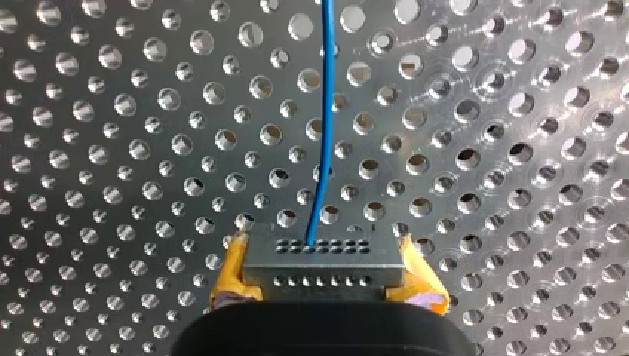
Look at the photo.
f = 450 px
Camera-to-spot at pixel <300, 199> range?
0.202 meters.
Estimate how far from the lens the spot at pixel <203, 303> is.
0.230 meters.
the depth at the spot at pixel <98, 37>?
0.182 meters.
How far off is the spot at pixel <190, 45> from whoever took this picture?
0.179 meters.
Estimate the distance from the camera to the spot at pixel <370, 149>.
0.188 meters.
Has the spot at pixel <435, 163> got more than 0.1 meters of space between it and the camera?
Yes.
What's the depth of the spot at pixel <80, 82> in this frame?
0.190 meters.
